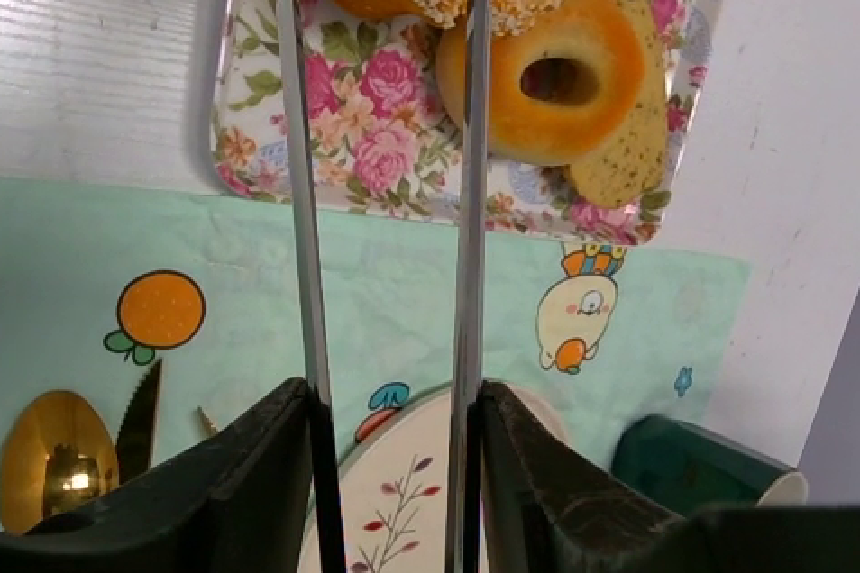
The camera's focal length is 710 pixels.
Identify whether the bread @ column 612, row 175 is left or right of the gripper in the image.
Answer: right
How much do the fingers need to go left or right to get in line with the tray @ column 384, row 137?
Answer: left: 1.3 cm
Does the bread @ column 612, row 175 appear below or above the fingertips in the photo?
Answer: above
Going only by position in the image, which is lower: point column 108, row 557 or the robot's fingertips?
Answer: point column 108, row 557
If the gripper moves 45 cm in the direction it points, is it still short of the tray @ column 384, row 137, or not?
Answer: no
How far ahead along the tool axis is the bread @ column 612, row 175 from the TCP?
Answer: around 22.4 cm
